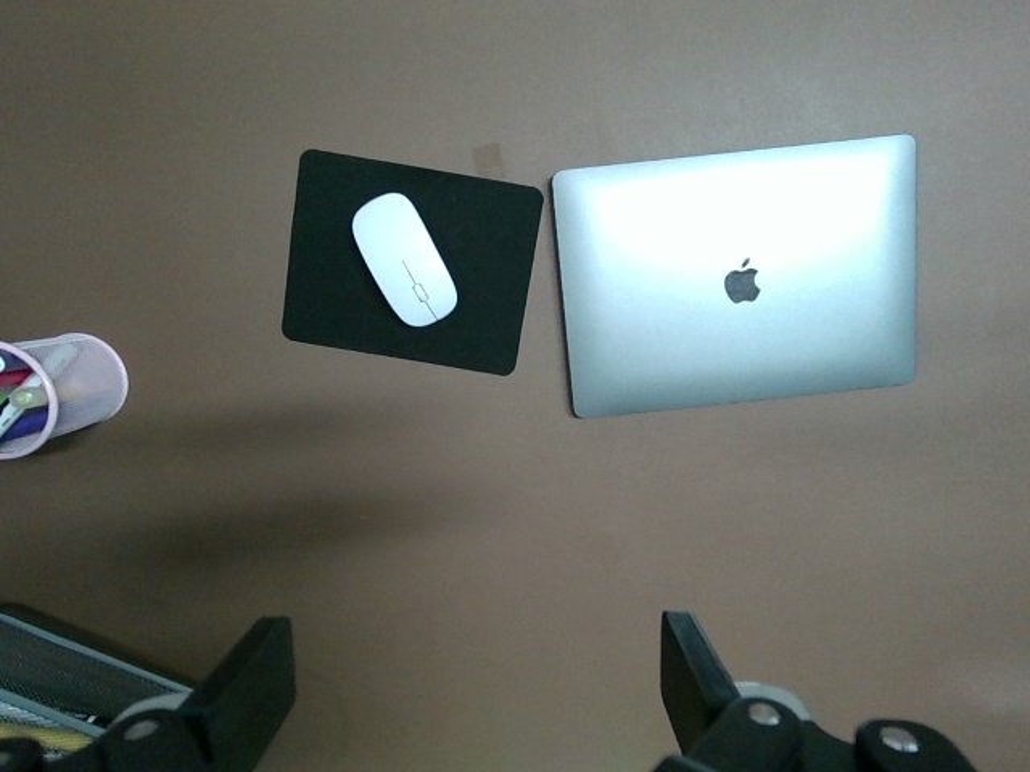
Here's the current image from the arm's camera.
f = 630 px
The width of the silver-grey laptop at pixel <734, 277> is 208 mm.
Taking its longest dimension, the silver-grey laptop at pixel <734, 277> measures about 303 mm.
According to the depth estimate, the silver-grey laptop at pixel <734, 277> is 529 mm from the camera.
